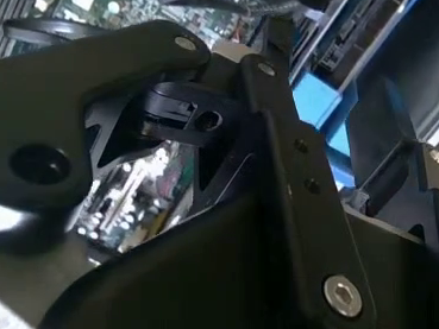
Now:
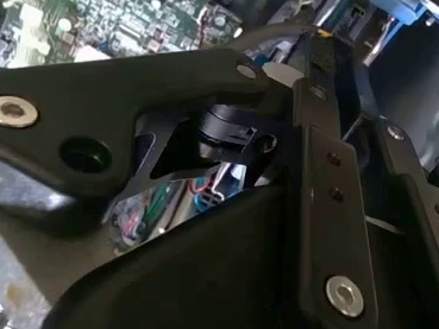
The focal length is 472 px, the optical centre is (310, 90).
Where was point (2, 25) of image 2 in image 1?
[56, 8]
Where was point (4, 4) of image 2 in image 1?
out of view
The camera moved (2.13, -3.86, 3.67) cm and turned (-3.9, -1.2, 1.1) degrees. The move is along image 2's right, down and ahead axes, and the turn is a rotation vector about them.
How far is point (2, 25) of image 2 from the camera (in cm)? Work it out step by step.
Same point in image 1: (56, 8)
Lens distortion: small
Corrected for the turn = (56, 8) rotated by (3.9, 1.2, -1.1) degrees = (63, -20)
Disparity in x = 63 - 2 = 61 px
Pixels from centre = 63 - 310 = -247 px
Depth = (focal length * move right - pixels from centre * move ahead) / disparity = (472 * 2.13 - (-247) * 3.67) / 61 = (1005.36 - (-906.49)) / 61 = 1911.85 / 61 = 31.3 cm
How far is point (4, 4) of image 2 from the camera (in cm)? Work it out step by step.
Same point in image 1: out of view, so can't triangulate
Estimated depth ~ 30.4 cm
